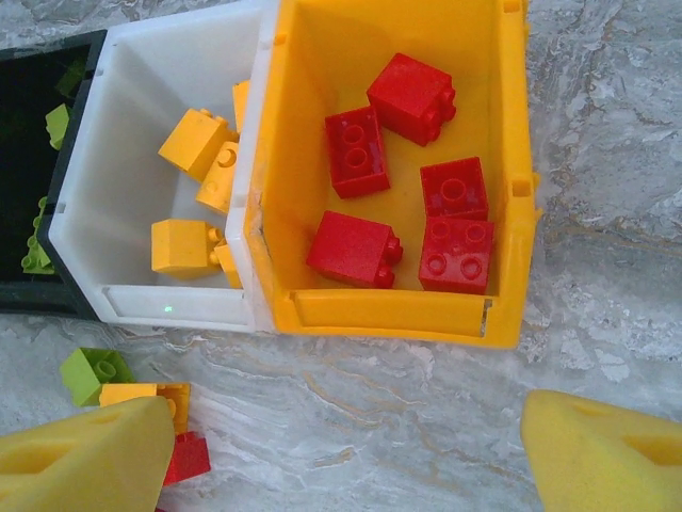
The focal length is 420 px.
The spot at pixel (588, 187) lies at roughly 22.6 cm from the camera.
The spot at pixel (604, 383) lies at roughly 19.9 cm from the camera.
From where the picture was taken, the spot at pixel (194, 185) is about 30.3 cm away.
